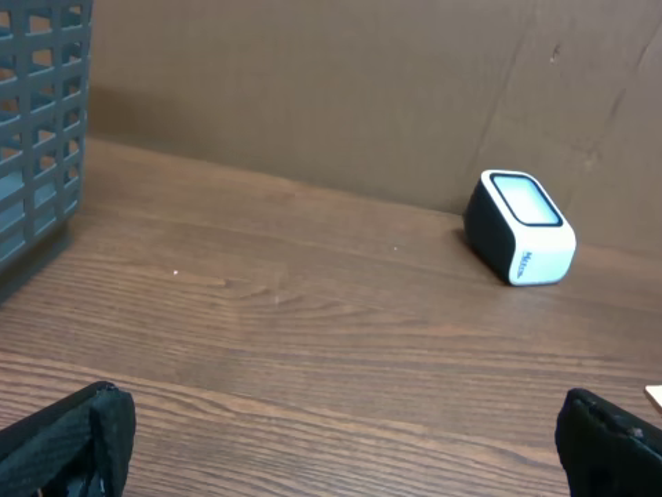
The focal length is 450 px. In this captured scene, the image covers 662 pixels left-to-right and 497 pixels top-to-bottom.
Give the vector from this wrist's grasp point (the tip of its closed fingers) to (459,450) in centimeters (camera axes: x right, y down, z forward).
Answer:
(8.4, 10.0, 19.8)

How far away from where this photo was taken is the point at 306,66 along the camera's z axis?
0.559m

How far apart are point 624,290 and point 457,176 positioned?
0.820 feet

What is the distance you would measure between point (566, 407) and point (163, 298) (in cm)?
32.9

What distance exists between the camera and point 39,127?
30.1cm

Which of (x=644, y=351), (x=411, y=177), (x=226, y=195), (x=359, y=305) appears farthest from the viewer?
(x=411, y=177)

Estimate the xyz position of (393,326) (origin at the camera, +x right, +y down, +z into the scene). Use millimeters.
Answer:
(55, 68, 392)

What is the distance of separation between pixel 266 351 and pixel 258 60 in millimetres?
386

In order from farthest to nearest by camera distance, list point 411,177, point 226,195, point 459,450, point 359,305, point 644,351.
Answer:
point 411,177 → point 226,195 → point 644,351 → point 359,305 → point 459,450

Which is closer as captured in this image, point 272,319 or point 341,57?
point 272,319

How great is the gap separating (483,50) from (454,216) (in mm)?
215

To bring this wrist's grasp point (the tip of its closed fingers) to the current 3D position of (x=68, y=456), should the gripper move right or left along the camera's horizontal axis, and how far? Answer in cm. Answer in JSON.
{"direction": "left", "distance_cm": 4.7}

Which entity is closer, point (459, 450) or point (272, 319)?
point (459, 450)

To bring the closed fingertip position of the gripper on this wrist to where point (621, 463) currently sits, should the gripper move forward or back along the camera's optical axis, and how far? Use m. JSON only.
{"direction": "back", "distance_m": 0.021}

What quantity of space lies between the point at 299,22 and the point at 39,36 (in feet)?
1.067

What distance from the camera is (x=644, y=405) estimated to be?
36.5cm

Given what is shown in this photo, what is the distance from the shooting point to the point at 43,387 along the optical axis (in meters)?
0.275

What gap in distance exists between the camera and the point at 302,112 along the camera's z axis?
1.929 feet

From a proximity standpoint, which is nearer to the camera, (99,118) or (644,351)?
(644,351)

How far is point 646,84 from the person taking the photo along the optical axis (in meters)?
0.529

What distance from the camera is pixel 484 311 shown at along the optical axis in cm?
43.9

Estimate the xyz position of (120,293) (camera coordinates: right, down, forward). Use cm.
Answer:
(-16.8, 3.6, 36.0)

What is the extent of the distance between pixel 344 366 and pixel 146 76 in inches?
18.42

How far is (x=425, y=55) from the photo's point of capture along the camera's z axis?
538 mm

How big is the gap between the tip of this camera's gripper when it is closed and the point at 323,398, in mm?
226

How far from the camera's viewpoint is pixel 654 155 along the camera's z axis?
57.0 cm

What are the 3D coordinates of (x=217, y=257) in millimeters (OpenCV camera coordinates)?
(-108, 9, 429)
